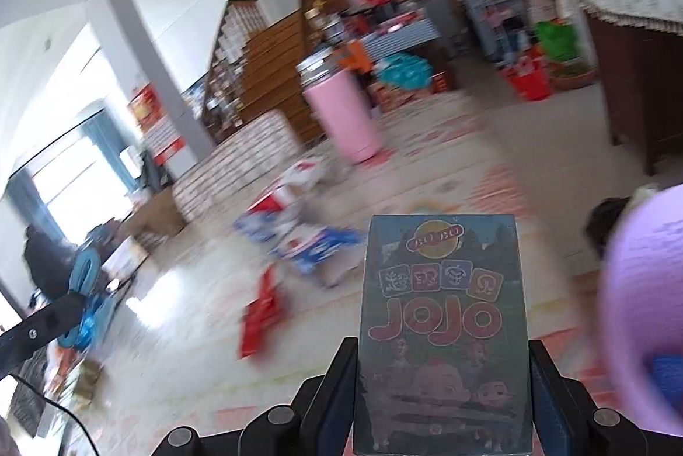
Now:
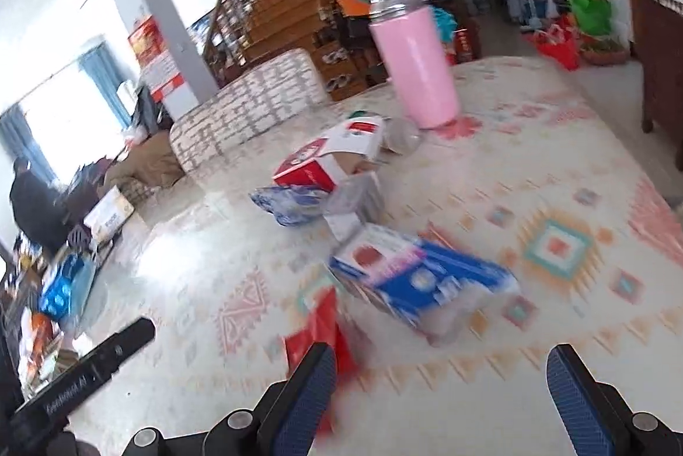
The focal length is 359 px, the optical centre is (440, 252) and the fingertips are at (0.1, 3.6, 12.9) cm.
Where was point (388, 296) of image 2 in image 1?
[300, 260]
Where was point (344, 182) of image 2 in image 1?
[292, 203]
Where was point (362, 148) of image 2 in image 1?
[304, 179]
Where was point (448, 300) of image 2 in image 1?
[330, 254]
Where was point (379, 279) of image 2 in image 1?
[297, 253]
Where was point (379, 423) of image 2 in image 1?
[292, 344]
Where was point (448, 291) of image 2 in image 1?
[333, 250]
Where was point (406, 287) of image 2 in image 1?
[310, 253]
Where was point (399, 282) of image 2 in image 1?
[306, 251]
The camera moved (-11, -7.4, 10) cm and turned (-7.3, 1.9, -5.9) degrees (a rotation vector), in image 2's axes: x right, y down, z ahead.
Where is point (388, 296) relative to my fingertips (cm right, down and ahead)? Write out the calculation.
In image 1: (300, 260)
Lens distortion: too large to triangulate
Depth by eye ≈ 21.7 cm
Right of the camera = (x - centre x) · depth / focal length = (388 - 440) · 21.7 / 359 = -3.1 cm
Down from the camera = (y - centre y) · depth / focal length = (296 - 252) · 21.7 / 359 = 2.7 cm
From the fingertips = (right, down, depth) - fingertips = (-3.1, 2.7, 21.7) - (0.1, 3.6, 12.9) = (-3.2, -0.9, 8.8) cm
Between the fingers? no
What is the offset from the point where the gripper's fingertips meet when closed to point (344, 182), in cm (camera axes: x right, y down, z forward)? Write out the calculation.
In image 1: (292, 203)
Lens distortion: too large to triangulate
Depth by eye ≈ 32.0 cm
Right of the camera ≈ -8.9 cm
Down from the camera ≈ -6.5 cm
From the fingertips = (right, down, depth) - fingertips = (-8.9, -6.5, 32.0) - (0.1, 3.6, 12.9) = (-9.0, -10.1, 19.1) cm
Between the fingers? no
